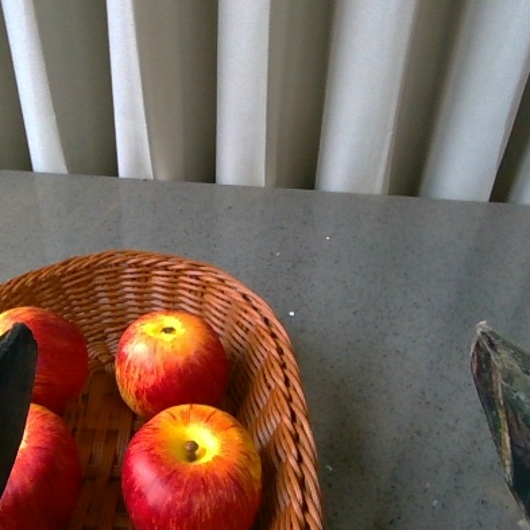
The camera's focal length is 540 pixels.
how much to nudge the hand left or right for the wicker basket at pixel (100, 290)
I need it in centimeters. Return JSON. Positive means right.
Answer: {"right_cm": -8.7}
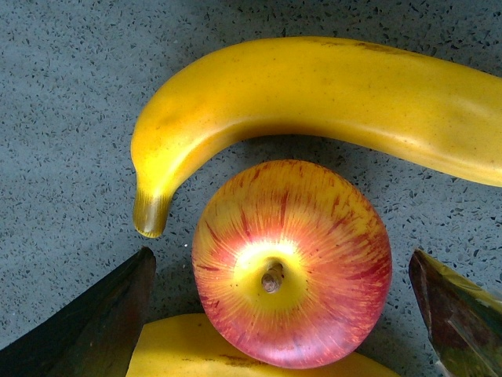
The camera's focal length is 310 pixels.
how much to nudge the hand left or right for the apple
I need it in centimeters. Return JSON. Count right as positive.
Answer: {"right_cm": 0.4}
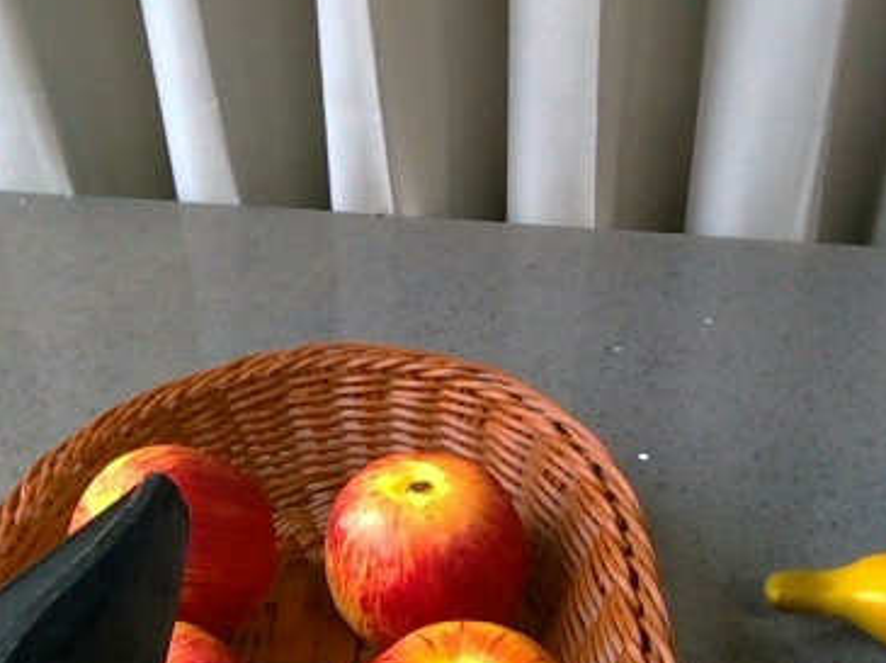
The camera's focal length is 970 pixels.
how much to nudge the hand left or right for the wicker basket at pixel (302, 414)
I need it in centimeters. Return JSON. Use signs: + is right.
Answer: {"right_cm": -8.7}
